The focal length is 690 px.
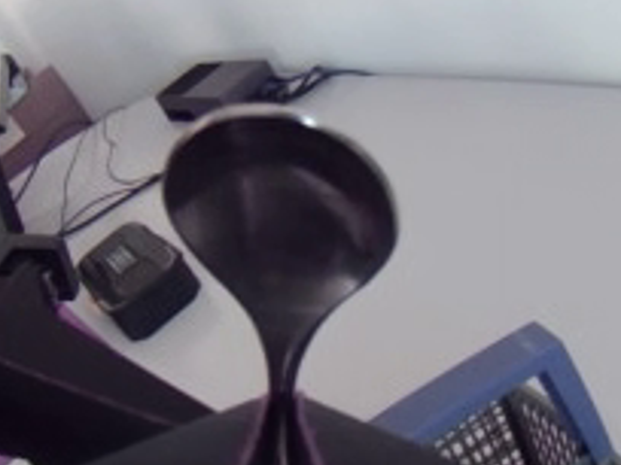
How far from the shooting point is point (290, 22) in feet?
3.561

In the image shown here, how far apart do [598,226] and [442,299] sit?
0.148 m

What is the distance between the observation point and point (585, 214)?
570mm

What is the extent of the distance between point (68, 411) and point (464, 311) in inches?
17.57

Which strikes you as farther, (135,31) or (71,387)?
(135,31)

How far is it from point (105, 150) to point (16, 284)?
1.228 metres

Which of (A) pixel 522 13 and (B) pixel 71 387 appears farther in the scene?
(A) pixel 522 13

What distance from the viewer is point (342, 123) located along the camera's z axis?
925 millimetres

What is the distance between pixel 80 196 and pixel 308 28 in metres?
0.501

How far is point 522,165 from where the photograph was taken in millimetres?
667

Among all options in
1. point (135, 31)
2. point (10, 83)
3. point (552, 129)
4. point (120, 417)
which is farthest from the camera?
point (135, 31)

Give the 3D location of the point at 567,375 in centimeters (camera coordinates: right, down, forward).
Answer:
(9.4, 5.2, 23.6)

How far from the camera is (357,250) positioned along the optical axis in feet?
0.302

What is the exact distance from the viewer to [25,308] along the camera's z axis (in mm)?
154

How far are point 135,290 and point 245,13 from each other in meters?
0.622

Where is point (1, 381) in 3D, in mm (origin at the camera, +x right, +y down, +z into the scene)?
(-70, 34, 145)

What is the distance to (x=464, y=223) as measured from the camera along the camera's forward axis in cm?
64.3

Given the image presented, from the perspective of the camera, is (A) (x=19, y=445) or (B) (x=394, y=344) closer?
(A) (x=19, y=445)

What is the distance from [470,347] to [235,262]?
1.491ft

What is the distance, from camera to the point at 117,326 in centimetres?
73.7

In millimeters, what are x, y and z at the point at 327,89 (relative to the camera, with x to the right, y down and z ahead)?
(26, -218, 1042)

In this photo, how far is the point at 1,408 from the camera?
0.152 m

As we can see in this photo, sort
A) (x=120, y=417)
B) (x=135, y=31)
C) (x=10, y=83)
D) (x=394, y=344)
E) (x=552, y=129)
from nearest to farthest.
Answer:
1. (x=120, y=417)
2. (x=394, y=344)
3. (x=552, y=129)
4. (x=10, y=83)
5. (x=135, y=31)
